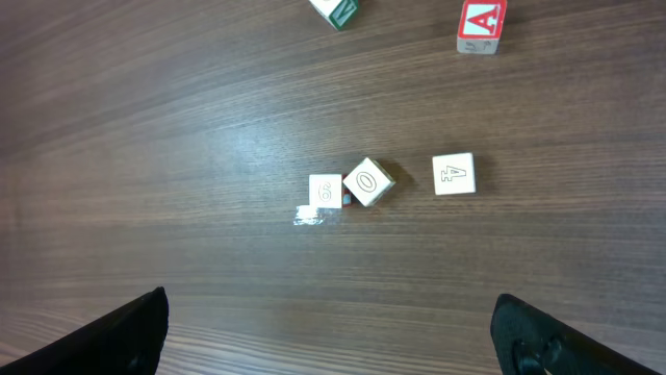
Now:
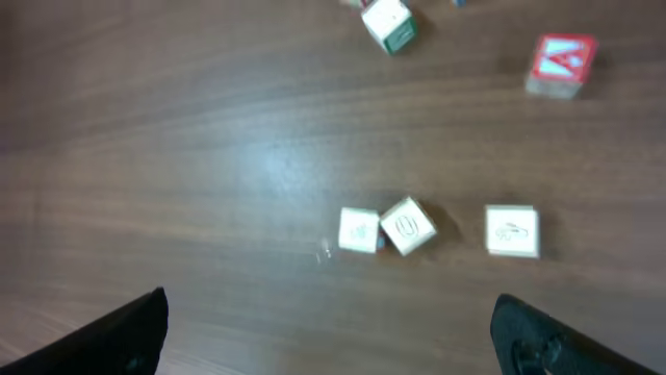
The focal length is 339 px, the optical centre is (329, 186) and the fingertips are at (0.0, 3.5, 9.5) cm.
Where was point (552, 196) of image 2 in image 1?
[486, 141]
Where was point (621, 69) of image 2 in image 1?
[533, 23]
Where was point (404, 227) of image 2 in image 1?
[364, 183]
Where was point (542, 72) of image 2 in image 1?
[466, 33]
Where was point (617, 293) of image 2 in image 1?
[542, 214]
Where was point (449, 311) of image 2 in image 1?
[410, 251]
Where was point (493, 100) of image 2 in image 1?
[431, 62]
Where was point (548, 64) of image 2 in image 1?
[471, 25]
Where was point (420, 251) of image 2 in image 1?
[382, 203]
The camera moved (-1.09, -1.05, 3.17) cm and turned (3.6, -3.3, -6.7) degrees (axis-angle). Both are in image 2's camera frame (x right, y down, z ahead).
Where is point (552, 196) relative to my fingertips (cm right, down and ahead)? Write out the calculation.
In image 1: (486, 141)
Lens distortion: small
Corrected for the turn = (486, 141) rotated by (-3.6, 3.3, 6.7) degrees = (513, 182)
Disparity in x = 513 − 552 = -39 px
Pixels from centre = 513 − 329 = 184 px
Depth = (focal length × move right − pixels from centre × move ahead) / disparity = (339 × (-1.09) − 184 × 3.17) / (-39) = (-369.51 − 583.28) / (-39) = -952.79 / (-39) = 24.4 cm
Right of the camera ≈ 16.2 cm
Down from the camera ≈ 0.7 cm
From the fingertips = (right, down, depth) − fingertips = (16.2, 0.7, 24.4) − (0.0, 3.5, 9.5) = (16.2, -2.8, 14.9) cm
Would closing now pinch that exact spot? no
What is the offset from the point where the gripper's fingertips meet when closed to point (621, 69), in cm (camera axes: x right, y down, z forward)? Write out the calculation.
In image 1: (533, 23)
Lens distortion: small
Corrected for the turn = (533, 23) rotated by (-3.6, 3.3, 6.7) degrees = (572, 69)
Disparity in x = 572 − 621 = -49 px
Pixels from centre = 572 − 329 = 243 px
Depth = (focal length × move right − pixels from centre × move ahead) / disparity = (339 × (-1.09) − 243 × 3.17) / (-49) = (-369.51 − 770.31) / (-49) = -1139.82 / (-49) = 23.3 cm
Right of the camera ≈ 20.3 cm
Down from the camera ≈ -8.2 cm
From the fingertips = (right, down, depth) − fingertips = (20.3, -8.2, 23.3) − (0.0, 3.5, 9.5) = (20.3, -11.7, 13.8) cm
Would closing now pinch that exact spot? no
